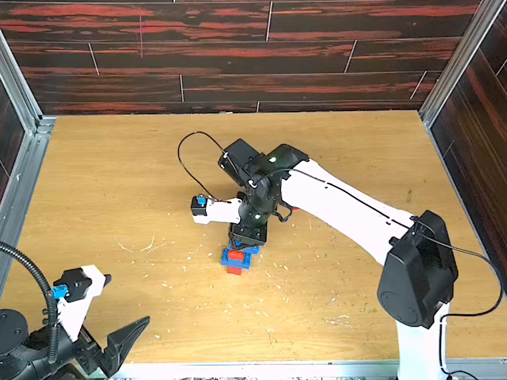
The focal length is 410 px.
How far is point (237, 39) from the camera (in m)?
1.03
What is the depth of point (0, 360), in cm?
43.1
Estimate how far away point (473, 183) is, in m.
1.05
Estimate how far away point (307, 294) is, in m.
0.90
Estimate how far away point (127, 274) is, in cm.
93.0
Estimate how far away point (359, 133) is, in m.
1.20
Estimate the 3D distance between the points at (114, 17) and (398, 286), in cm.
83.2
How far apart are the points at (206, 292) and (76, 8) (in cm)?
71.8
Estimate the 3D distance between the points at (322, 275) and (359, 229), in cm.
42.8
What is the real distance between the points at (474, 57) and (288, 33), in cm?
48.1
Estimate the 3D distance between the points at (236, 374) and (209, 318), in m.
0.12
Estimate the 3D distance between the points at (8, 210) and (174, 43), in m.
0.61
